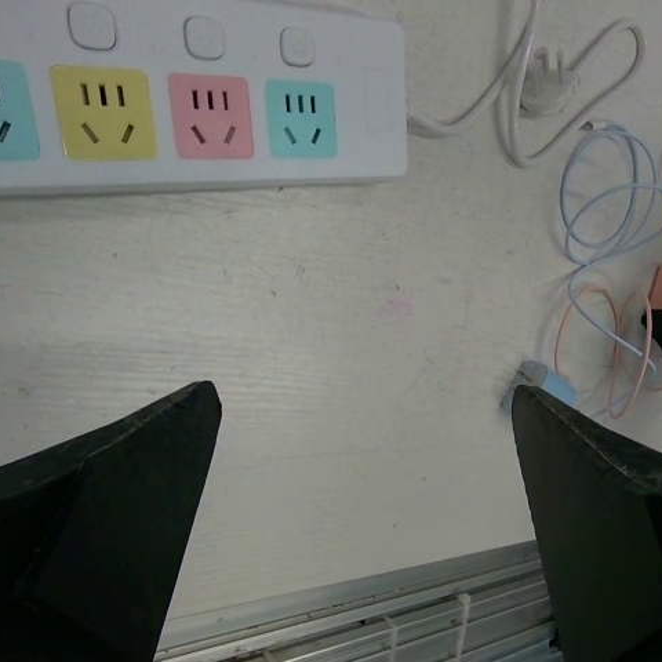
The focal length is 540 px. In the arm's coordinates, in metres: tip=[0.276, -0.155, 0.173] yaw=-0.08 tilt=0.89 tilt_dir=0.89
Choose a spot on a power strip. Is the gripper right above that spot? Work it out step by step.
Power strip: pixel (109, 95)
Spot straight below the gripper: (198, 320)
Gap right in the picture ≈ -0.039 m
Gap up in the picture ≈ 0.097 m
Picture right, in the arm's axes = (cos(yaw), sin(yaw)) = (cos(-0.08), sin(-0.08)) = (0.997, -0.080)
Picture up, in the arm's axes = (-sin(yaw), cos(yaw)) = (0.080, 0.997)
Move = gap right × picture right + gap up × picture up = -0.039 × (0.997, -0.080) + 0.097 × (0.080, 0.997) = (-0.031, 0.100) m
Target = tip + move = (0.276, -0.155) + (-0.031, 0.100) = (0.245, -0.055) m
Length of the move = √((-0.031)² + 0.100²) = 0.105 m
Lined up (within 0.02 m)? 0.105 ≥ 0.02, so no
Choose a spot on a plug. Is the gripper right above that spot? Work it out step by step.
Plug: pixel (548, 90)
Spot straight below the gripper: (198, 320)
Gap right in the picture ≈ 0.217 m
Gap up in the picture ≈ 0.134 m
Picture right, in the arm's axes = (cos(yaw), sin(yaw)) = (cos(-0.08), sin(-0.08)) = (0.997, -0.080)
Picture up, in the arm's axes = (-sin(yaw), cos(yaw)) = (0.080, 0.997)
Move = gap right × picture right + gap up × picture up = 0.217 × (0.997, -0.080) + 0.134 × (0.080, 0.997) = (0.227, 0.116) m
Target = tip + move = (0.276, -0.155) + (0.227, 0.116) = (0.503, -0.039) m
Length of the move = √(0.227² + 0.116²) = 0.255 m
Lined up (within 0.02 m)? 0.255 ≥ 0.02, so no
